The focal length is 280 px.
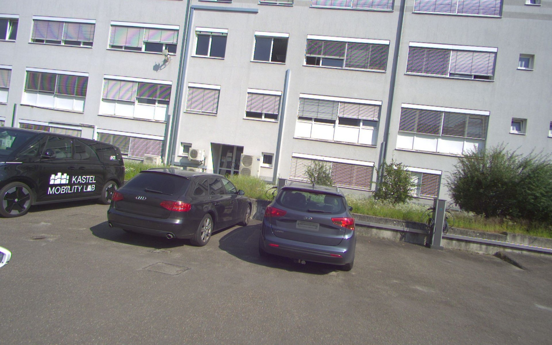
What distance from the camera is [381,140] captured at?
1456 centimetres

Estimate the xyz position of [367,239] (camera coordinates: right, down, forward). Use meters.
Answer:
(2.74, 1.74, 8.62)

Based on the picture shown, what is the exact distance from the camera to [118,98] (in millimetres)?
16475

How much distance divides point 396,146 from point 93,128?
17016 mm

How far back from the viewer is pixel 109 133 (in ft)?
54.4

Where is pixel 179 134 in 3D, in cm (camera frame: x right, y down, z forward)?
(-548, -248, 1593)

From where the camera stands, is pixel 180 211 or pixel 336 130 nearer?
pixel 180 211

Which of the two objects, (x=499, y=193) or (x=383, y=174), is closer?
(x=499, y=193)

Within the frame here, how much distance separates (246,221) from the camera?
8.33m

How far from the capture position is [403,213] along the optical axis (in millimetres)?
9719

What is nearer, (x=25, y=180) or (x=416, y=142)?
(x=25, y=180)

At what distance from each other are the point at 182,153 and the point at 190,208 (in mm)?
11694

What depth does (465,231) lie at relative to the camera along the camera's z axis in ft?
29.3

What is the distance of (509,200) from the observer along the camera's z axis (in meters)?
9.50

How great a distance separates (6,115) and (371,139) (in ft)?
71.3

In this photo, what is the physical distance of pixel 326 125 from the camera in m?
15.1

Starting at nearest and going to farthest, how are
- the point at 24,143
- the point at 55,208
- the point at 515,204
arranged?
1. the point at 24,143
2. the point at 55,208
3. the point at 515,204

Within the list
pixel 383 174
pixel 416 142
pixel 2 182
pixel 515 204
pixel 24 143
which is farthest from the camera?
pixel 416 142

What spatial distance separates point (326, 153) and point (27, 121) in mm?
17940

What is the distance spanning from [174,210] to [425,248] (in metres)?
7.34

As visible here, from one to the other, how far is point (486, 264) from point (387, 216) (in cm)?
293

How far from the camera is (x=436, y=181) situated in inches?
562

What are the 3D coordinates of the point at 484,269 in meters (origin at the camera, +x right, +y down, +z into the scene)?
(4.95, 2.06, 6.78)
